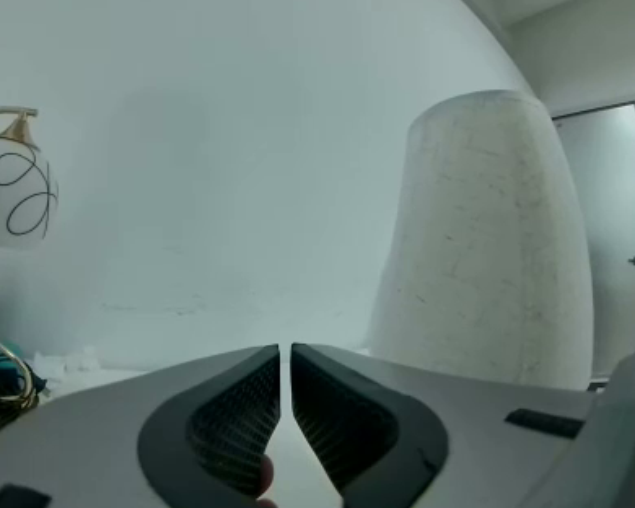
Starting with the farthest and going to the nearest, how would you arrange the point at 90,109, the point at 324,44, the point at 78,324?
the point at 324,44 > the point at 78,324 > the point at 90,109

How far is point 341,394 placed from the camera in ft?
0.259

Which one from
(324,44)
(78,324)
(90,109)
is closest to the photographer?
(90,109)

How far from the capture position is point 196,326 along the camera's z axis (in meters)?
0.468

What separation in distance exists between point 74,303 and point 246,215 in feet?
1.289

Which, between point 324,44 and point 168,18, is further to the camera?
point 324,44

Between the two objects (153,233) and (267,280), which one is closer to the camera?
(153,233)

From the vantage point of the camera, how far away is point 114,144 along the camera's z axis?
0.336 m

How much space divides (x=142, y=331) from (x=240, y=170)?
0.386 metres

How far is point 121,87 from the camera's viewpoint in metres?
0.317

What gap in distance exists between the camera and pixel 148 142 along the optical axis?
1.205 ft

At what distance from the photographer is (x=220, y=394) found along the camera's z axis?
68 millimetres

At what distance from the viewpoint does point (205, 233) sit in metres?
0.451

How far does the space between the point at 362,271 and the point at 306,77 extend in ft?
1.676

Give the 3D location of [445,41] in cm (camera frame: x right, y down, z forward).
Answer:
(58.1, -88.7, 77.5)

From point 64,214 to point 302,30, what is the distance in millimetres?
683

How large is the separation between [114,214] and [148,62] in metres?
0.314

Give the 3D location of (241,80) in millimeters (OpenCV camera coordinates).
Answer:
(-157, -368, 428)

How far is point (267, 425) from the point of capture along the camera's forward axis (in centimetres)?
10.3

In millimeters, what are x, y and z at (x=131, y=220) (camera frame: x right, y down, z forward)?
(-344, -54, 378)

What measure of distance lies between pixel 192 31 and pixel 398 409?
2.138 ft

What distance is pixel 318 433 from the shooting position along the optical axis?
94mm

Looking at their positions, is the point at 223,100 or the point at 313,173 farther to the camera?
the point at 313,173
